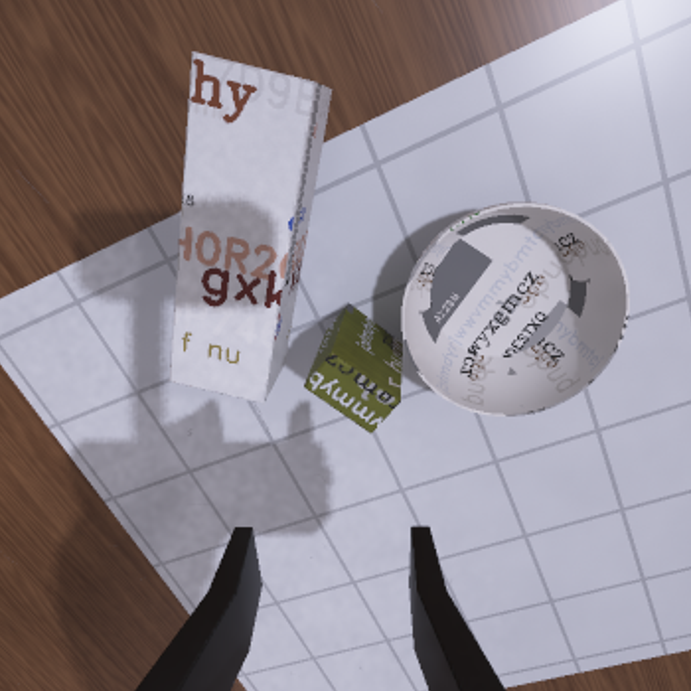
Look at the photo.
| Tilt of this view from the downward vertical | 23 deg |
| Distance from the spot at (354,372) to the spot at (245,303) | 5.2 centimeters |
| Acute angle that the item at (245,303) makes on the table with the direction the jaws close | 77 deg |
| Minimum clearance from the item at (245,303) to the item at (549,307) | 4.7 centimeters |
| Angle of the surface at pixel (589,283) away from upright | 26 deg |
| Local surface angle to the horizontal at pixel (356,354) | 90 deg |
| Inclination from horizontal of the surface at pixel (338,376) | 1 deg |
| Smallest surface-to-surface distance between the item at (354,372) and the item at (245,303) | 1.7 centimeters |
